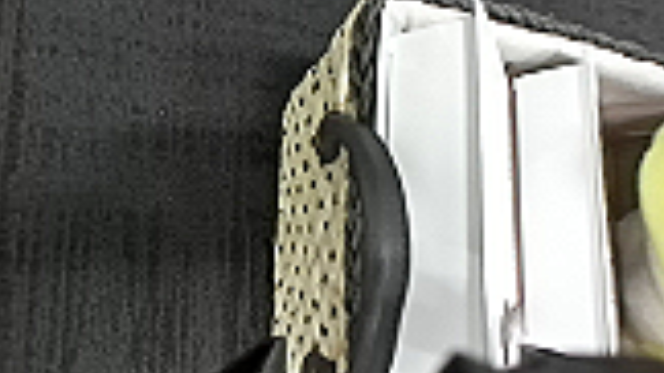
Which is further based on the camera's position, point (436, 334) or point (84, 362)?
point (84, 362)

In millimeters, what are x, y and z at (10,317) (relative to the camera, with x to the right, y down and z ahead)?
(-226, 92, 253)

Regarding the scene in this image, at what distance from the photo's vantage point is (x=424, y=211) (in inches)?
6.45

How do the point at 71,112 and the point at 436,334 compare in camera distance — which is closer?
the point at 436,334

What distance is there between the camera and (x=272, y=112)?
341mm

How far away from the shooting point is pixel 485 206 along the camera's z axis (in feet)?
0.509

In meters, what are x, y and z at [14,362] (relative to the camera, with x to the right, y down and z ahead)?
(-0.222, 0.123, 0.250)

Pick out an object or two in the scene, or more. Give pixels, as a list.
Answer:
- cream woven basket [317,215]

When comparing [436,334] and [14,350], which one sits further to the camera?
[14,350]

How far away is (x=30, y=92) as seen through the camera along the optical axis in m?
0.277

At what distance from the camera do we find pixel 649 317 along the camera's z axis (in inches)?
8.80

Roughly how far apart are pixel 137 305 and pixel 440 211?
247mm

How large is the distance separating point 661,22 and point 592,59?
1.764ft

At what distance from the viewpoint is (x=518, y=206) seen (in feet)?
0.745

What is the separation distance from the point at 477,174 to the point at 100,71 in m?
0.296

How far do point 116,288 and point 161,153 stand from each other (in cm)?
11.2

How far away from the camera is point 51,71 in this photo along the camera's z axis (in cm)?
28.3

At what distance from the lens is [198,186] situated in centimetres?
31.0
